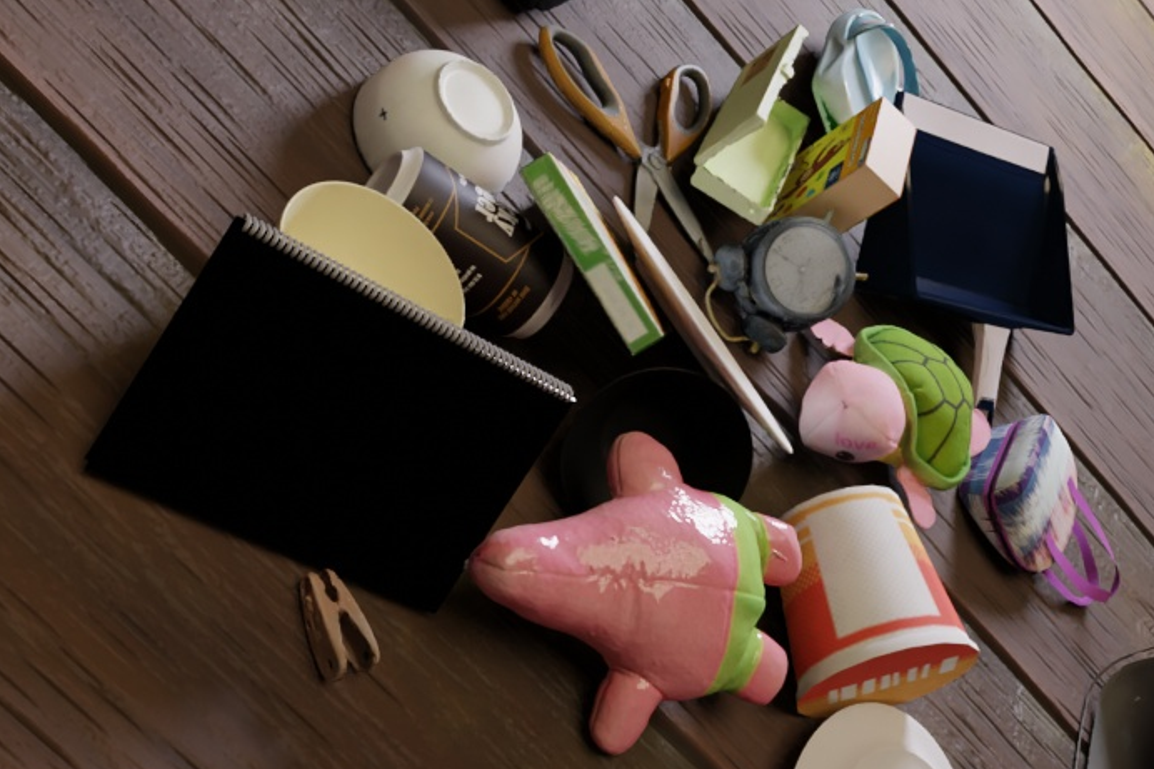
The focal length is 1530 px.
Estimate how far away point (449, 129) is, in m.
0.966
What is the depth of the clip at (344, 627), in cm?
80.7
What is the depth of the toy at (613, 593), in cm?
90.5
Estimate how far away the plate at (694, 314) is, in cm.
103.1
